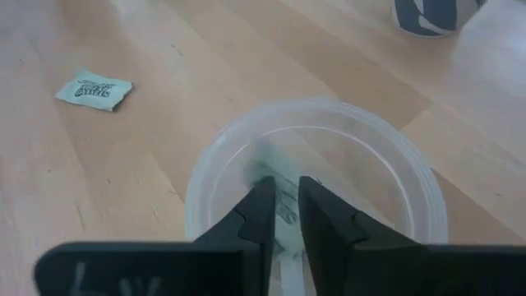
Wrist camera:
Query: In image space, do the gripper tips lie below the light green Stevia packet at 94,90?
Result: Yep.
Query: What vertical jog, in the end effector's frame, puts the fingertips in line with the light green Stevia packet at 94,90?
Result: Go 2.2 centimeters up.
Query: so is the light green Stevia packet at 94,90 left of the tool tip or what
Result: yep
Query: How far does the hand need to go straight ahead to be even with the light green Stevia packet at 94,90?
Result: About 13.6 centimeters, forward only.
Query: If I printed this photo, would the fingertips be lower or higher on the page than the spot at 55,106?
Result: In the photo, the fingertips appear lower than the spot at 55,106.
